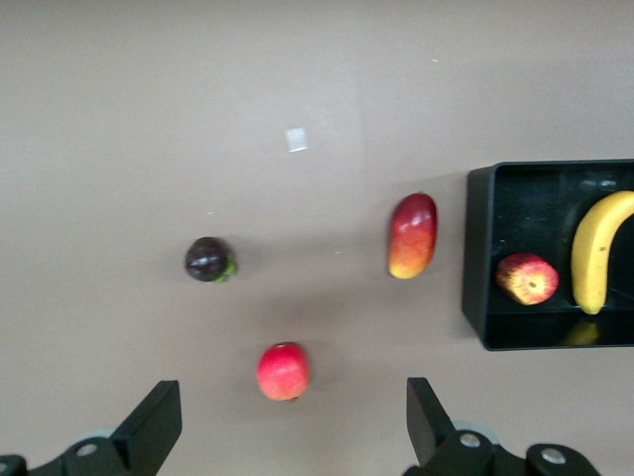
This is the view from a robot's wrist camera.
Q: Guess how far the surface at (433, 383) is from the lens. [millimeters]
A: Approximately 605 mm
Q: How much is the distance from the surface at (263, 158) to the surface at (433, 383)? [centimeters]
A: Approximately 43.3 cm
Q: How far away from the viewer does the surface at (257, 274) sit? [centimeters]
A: Approximately 56.9 cm
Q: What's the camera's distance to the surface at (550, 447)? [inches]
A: Approximately 3.9 in
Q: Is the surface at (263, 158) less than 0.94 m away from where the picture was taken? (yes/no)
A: Yes
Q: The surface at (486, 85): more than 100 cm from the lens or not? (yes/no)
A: No
